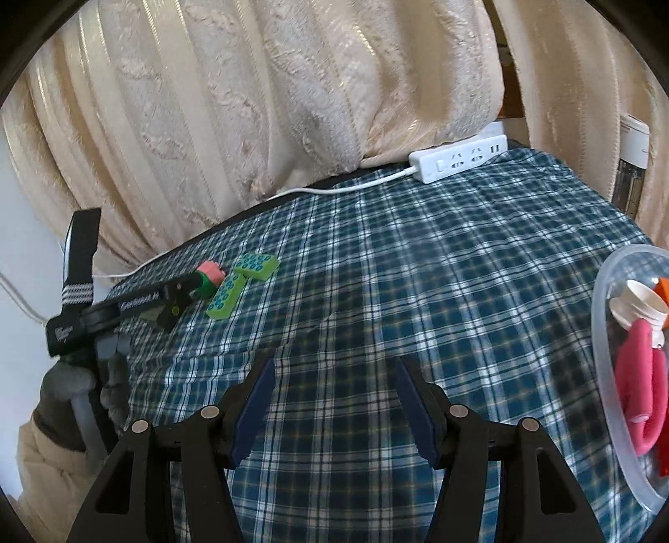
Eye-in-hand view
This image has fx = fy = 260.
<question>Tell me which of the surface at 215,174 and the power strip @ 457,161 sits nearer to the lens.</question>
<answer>power strip @ 457,161</answer>
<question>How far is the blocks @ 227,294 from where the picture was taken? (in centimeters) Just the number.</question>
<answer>28.5</answer>
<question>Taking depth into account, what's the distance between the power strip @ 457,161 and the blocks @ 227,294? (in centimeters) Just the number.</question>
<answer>36.6</answer>
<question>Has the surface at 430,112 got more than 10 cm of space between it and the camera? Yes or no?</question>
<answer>Yes</answer>
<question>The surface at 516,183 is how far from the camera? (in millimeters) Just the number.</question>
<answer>265</answer>
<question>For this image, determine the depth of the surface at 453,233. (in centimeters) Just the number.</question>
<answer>24.3</answer>
